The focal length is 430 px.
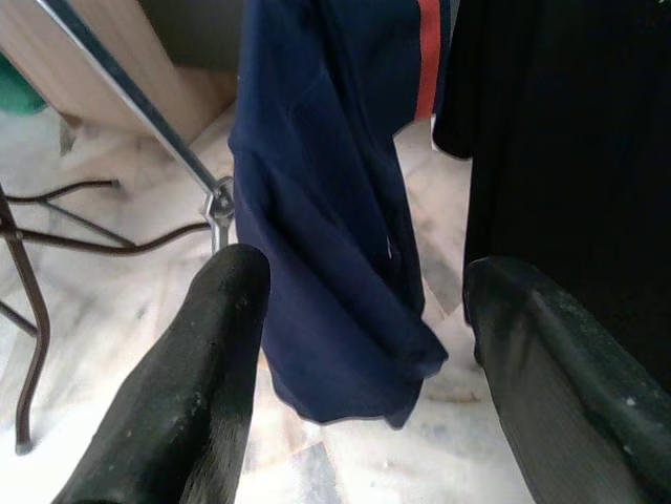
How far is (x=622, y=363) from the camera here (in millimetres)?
61

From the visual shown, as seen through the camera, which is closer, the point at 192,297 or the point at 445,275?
the point at 192,297

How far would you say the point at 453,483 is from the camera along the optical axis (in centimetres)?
64.2

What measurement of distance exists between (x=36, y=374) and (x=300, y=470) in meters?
0.532

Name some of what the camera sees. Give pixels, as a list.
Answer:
- navy garment (325, 209)

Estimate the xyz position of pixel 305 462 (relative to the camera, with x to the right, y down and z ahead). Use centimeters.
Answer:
(-5.5, 34.6, 70.2)

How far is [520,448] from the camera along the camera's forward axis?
0.248 feet

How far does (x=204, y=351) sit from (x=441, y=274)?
2.708 feet

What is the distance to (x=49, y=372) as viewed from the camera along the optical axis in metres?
0.900

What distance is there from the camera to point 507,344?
8.0cm

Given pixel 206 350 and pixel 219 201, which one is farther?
pixel 219 201

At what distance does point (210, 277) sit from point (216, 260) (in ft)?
0.035

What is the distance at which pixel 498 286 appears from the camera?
0.087 m

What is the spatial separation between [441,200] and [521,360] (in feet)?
3.019

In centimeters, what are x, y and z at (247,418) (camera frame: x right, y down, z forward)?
(-1.6, 2.9, 7.5)

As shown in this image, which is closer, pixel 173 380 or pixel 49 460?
pixel 173 380

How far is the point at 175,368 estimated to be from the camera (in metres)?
0.059

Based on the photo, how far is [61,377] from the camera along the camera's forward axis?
34.86 inches
